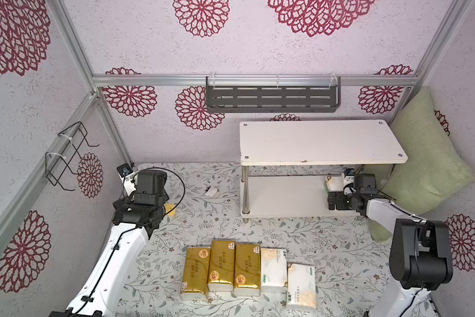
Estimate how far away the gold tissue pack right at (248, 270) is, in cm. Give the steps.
Edge pixels: (235, 270), (260, 270)
Actual span: about 8.2 cm
Span in pixels = 260 - 235 = 25 px
Focal length: about 260 px
Depth = focal length * actual span / span in pixels = 260 * 8.2 / 25 = 85.3 cm
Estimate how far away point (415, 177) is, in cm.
79.0
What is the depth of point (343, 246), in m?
0.968
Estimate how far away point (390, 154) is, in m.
0.781
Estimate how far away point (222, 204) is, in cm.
109.2
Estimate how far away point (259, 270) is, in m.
0.852
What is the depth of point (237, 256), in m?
0.874
